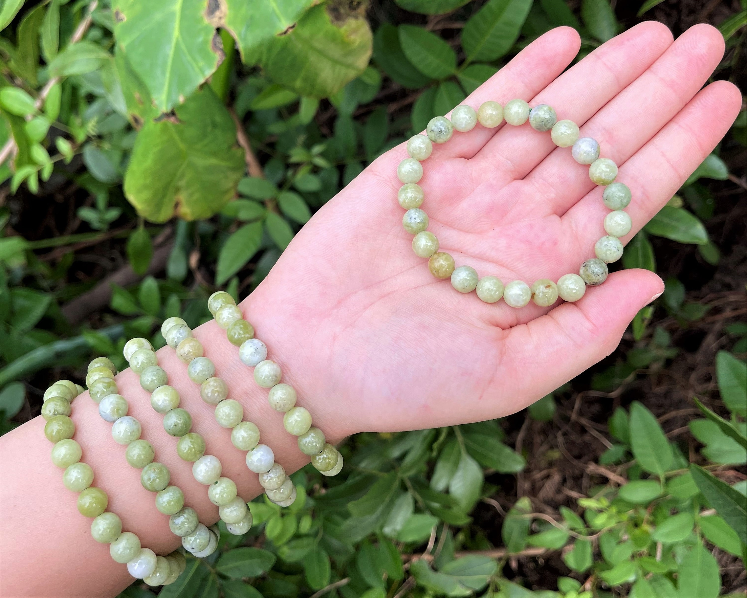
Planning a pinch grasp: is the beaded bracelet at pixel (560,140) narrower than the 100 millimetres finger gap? Yes
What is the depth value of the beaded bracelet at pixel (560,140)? 9.4 inches.
